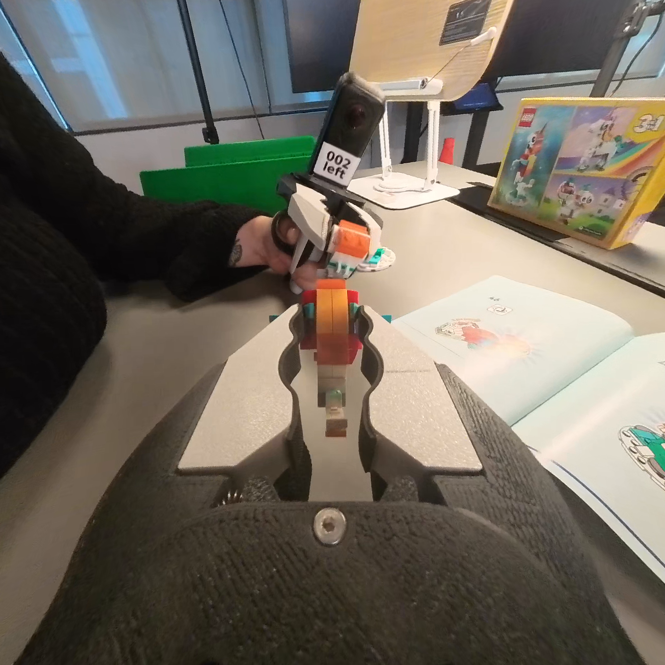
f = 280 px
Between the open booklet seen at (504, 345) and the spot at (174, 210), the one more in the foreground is the open booklet seen at (504, 345).
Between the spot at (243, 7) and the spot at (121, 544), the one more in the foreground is the spot at (121, 544).
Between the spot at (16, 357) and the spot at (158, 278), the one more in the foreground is the spot at (16, 357).
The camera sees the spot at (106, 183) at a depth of 12.0 in.
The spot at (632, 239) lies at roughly 13.7 in from the camera.
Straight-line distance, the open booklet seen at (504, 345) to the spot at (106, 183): 16.8 in.
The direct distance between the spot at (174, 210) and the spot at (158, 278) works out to 3.4 in.
